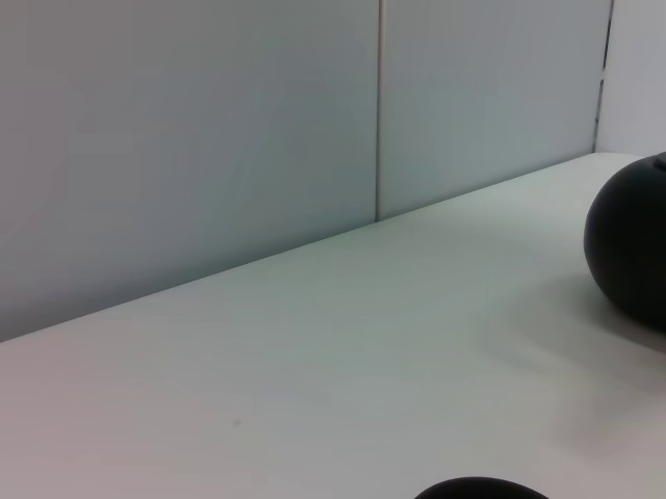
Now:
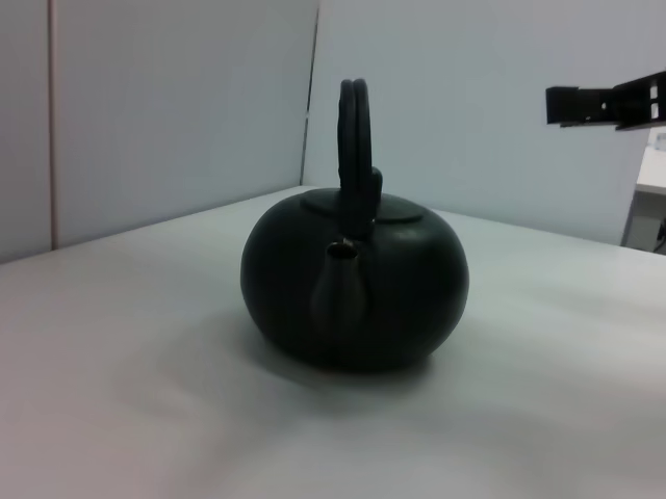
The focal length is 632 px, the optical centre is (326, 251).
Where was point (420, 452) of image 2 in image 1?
out of view
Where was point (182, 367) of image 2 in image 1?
[530, 327]
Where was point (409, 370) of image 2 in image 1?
out of view
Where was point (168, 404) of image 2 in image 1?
[528, 360]
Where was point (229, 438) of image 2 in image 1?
[601, 396]
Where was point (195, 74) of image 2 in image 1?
[497, 44]
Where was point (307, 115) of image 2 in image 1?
[603, 76]
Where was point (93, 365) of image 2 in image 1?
[446, 320]
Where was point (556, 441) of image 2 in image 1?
out of view
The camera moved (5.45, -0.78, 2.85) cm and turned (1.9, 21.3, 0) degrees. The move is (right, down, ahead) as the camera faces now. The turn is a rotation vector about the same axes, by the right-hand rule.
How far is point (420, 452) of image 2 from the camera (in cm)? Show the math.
In image 1: out of view, so can't triangulate
Estimated depth ≈ 29.0 cm
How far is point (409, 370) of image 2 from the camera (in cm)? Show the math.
In image 1: out of view, so can't triangulate
Estimated depth ≈ 36.6 cm
